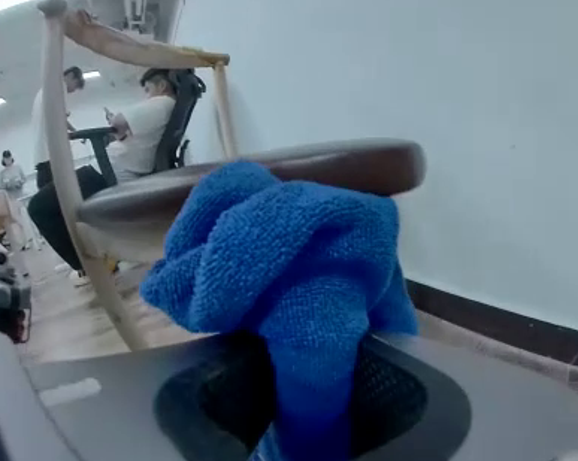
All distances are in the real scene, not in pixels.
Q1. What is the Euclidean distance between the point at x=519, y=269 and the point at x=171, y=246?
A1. 506 millimetres

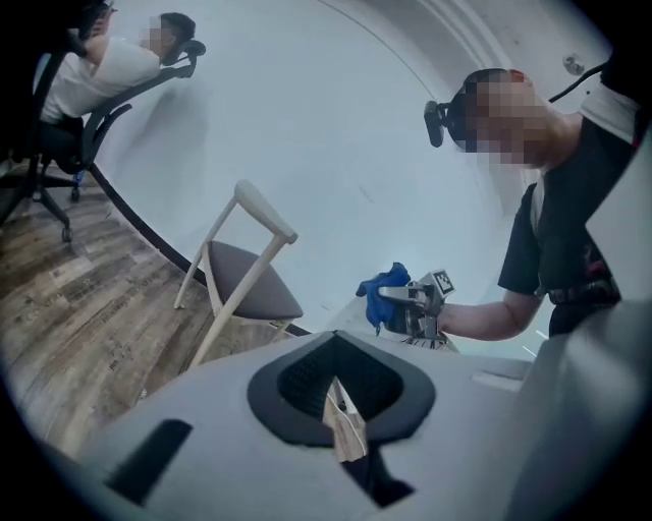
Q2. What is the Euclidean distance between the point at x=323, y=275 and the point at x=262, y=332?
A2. 563 millimetres

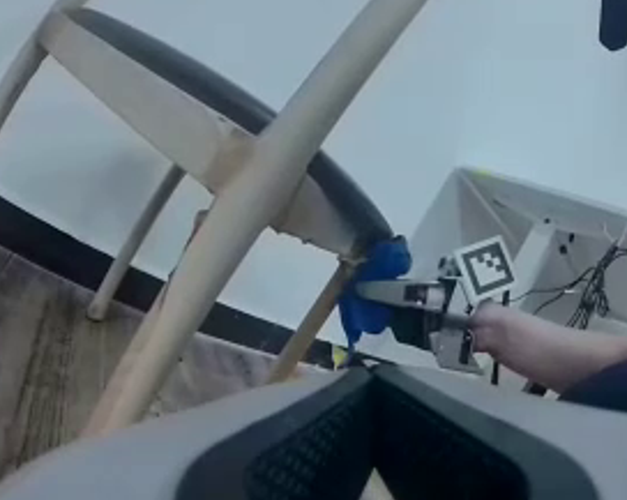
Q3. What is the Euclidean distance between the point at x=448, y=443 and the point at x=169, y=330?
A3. 159 millimetres

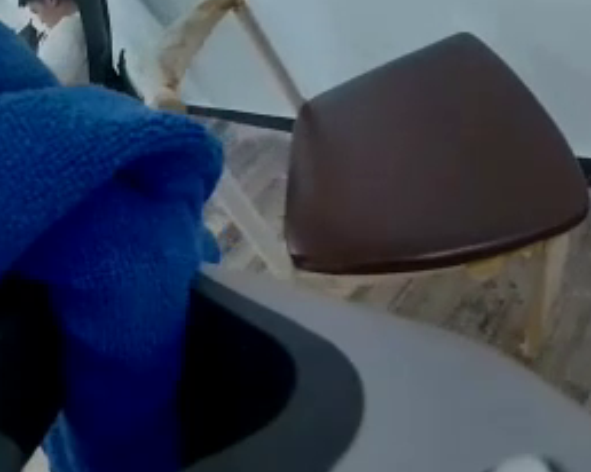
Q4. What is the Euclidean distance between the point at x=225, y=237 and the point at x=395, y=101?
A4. 781 millimetres

